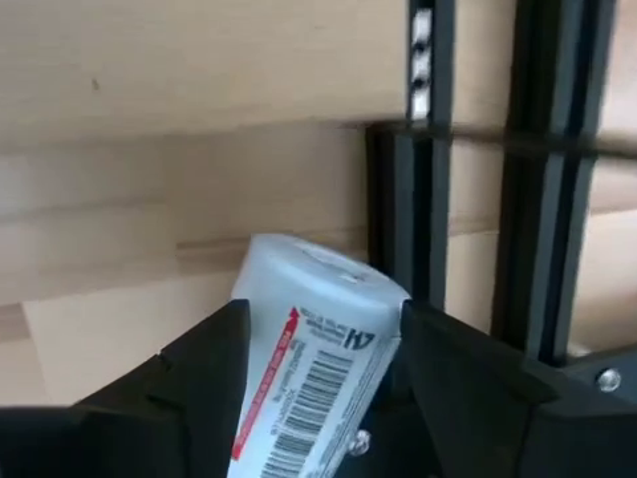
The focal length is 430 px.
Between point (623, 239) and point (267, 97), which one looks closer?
point (267, 97)

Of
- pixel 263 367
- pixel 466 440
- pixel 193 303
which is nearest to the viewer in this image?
pixel 466 440

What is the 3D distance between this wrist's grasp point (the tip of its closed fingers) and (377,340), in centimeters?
1.3

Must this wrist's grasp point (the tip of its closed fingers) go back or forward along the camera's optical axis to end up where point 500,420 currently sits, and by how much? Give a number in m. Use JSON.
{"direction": "back", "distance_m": 0.043}

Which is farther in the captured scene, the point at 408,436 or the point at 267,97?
the point at 408,436

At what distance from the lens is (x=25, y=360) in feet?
0.44

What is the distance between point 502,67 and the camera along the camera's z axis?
0.15 meters

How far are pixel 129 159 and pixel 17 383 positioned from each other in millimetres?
84

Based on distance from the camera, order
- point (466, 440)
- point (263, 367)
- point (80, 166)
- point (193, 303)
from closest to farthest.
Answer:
point (466, 440) → point (263, 367) → point (80, 166) → point (193, 303)

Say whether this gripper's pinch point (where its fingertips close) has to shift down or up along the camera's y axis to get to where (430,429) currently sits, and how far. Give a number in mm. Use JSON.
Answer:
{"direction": "down", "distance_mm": 21}

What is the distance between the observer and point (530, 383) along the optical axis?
0.07 metres

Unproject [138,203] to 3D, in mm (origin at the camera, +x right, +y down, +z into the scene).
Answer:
(-56, -11, 131)

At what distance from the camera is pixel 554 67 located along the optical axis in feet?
0.46

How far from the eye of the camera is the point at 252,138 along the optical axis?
136 mm

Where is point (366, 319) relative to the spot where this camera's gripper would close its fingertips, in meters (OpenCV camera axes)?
(0.008, -0.001, -0.009)

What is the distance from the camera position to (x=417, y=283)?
14.9 centimetres

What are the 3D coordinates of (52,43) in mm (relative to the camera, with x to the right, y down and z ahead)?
(-50, -37, 77)

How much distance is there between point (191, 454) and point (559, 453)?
4.9 cm

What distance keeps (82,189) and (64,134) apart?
0.05m

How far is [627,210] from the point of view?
0.19m

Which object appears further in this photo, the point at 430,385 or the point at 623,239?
the point at 623,239

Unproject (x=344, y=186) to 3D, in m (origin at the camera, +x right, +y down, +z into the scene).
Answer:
(0.009, -0.018, 0.149)

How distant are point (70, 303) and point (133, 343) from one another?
0.080ft

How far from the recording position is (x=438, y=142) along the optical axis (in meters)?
0.13

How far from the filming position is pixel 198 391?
0.06 metres

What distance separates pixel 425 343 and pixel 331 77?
60mm

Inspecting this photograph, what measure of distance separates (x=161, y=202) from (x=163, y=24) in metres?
0.06
